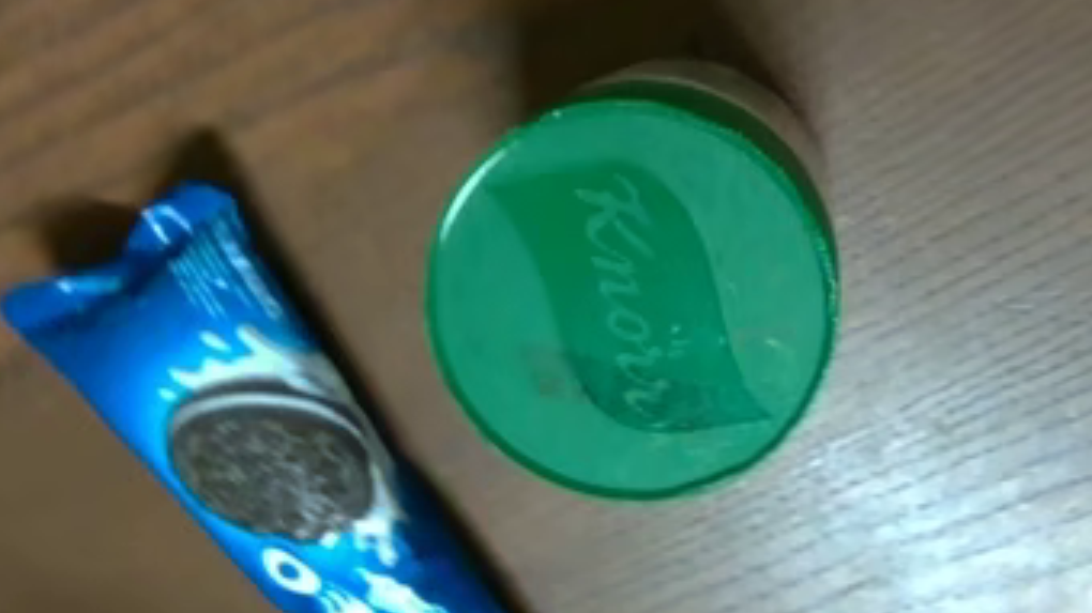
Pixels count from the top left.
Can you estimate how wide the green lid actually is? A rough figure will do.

approx. 65 mm

